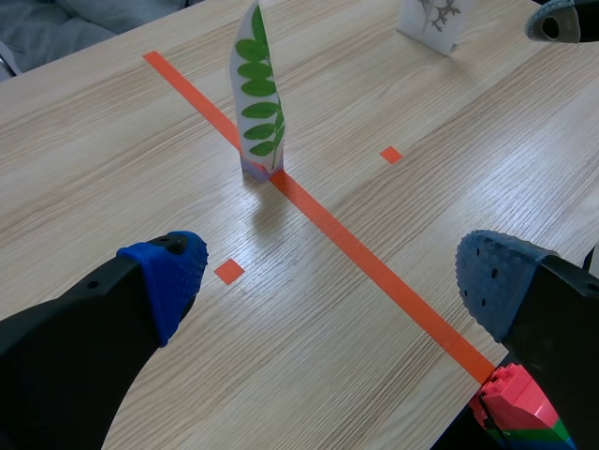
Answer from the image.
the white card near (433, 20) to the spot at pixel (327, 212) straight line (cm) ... 32.2
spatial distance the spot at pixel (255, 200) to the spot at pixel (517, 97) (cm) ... 35.9
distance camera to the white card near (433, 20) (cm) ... 48.1
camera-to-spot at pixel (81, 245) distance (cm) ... 34.0
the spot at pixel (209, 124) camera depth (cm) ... 42.1
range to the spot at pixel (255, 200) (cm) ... 37.0
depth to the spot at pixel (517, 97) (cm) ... 46.1
